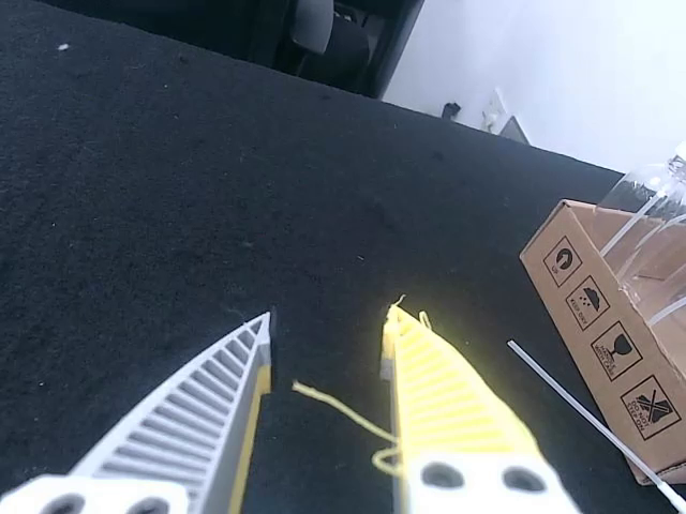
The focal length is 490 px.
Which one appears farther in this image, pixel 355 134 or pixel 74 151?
pixel 355 134

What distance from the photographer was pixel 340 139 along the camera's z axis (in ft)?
1.260

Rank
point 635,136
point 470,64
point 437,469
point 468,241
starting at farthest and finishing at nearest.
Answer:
point 470,64 → point 635,136 → point 468,241 → point 437,469

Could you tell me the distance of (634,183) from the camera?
0.282 metres

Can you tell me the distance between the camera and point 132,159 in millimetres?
296

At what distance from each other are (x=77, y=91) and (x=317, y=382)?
0.256 meters

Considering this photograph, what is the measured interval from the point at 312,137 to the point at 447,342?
0.192m

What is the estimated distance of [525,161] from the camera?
453mm

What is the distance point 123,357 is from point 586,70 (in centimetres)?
132.5

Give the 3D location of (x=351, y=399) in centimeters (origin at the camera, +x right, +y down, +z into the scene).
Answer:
(1.0, 6.8, 22.4)

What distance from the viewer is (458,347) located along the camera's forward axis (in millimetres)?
265

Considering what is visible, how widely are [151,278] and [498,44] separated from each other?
1650 millimetres

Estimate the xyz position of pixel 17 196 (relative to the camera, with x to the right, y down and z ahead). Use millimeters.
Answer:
(-159, -28, 250)

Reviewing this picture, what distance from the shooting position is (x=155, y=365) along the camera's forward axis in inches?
8.18

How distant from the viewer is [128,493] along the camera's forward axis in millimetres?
67

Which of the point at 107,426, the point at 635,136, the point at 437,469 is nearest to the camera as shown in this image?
the point at 437,469

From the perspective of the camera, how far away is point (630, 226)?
27.8 cm

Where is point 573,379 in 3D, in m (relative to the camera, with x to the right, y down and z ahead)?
(0.136, 0.071, 0.272)

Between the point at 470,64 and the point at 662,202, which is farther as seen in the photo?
the point at 470,64

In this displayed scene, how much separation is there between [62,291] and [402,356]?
0.171 m

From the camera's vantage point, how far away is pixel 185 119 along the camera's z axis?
13.47 inches

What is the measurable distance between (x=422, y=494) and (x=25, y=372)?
0.176m

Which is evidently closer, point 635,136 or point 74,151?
point 74,151
